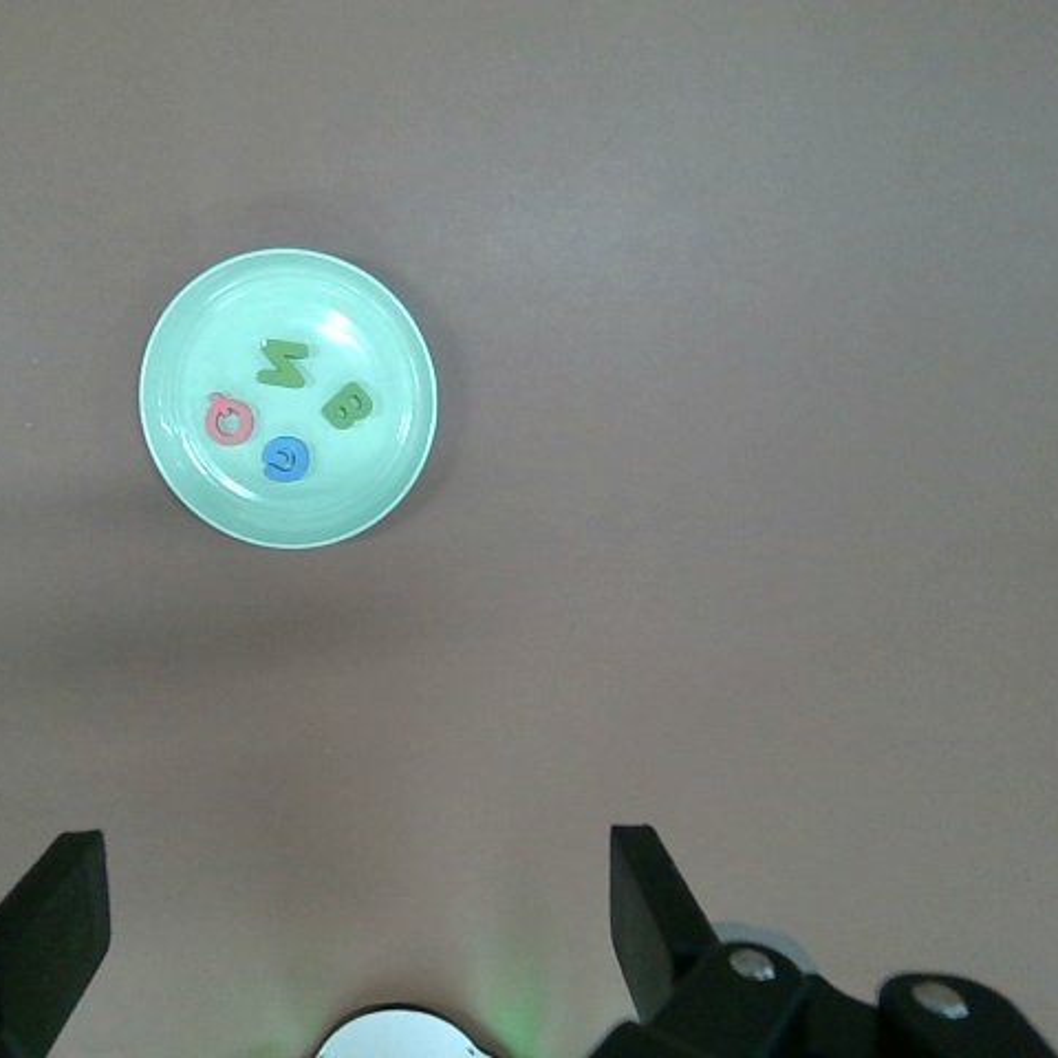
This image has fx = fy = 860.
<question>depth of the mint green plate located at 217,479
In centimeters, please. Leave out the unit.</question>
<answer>59.3</answer>
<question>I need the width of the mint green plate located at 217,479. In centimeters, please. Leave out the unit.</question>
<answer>19.9</answer>
